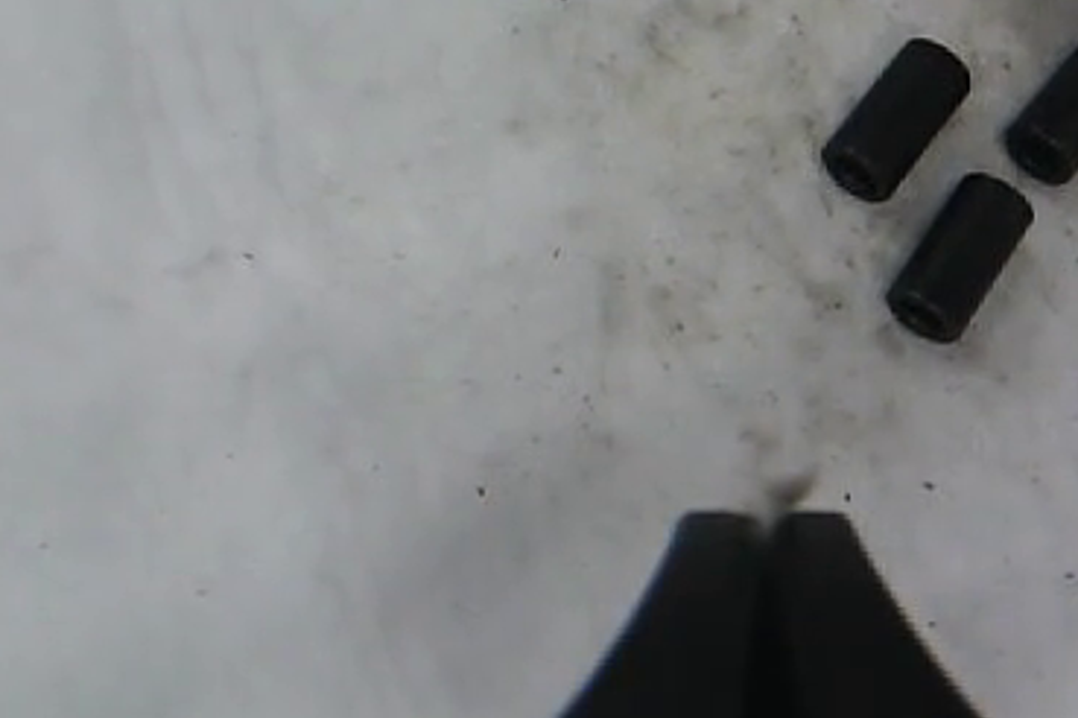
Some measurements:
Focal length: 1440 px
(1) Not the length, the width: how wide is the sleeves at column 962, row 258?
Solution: ~0.7in
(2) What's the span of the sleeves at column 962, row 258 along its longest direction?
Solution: ~1.5in
